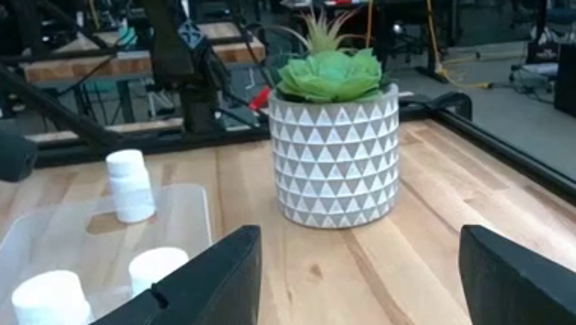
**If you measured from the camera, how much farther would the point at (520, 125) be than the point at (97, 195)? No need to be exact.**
approximately 260cm

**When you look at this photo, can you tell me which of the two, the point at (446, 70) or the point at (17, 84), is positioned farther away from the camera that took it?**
the point at (446, 70)

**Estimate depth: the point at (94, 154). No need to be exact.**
approximately 73cm

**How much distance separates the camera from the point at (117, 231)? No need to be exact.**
approximately 52cm

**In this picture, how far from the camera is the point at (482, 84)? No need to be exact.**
approximately 421cm

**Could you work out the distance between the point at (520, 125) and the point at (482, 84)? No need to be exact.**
approximately 110cm

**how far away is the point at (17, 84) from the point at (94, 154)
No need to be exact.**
approximately 13cm

